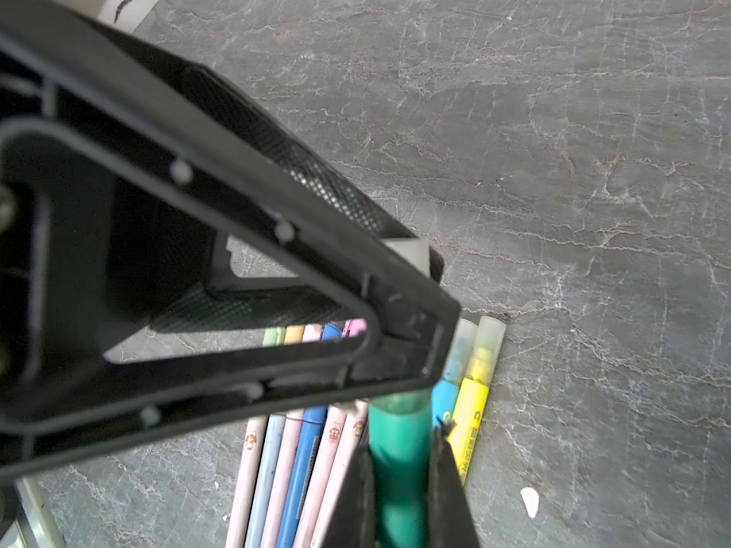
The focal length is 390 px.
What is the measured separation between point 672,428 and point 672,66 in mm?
213

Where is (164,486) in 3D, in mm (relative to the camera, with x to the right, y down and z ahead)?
(-139, 139, 299)

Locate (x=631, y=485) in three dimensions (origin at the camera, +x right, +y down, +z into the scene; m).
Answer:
(0.129, 0.095, 0.184)

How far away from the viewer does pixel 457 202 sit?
0.269m

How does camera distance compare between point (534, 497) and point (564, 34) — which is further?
point (564, 34)

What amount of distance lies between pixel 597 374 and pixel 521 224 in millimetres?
94

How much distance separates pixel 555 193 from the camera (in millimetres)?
242

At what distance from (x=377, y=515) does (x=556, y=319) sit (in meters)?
0.178

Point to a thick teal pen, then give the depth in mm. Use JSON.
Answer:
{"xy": [401, 513], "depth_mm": 79}

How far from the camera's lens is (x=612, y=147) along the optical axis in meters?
0.235

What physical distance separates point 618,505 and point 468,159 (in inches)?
8.23

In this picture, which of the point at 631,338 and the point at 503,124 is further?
the point at 503,124

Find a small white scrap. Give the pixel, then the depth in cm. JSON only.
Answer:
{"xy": [529, 501], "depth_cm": 20.1}

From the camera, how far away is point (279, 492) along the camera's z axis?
0.250 m

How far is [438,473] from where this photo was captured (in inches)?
3.24

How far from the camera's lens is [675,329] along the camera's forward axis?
0.635ft

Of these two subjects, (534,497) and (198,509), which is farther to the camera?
(198,509)

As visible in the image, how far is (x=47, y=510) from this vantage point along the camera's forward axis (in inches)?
13.27

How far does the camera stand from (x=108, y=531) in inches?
12.07
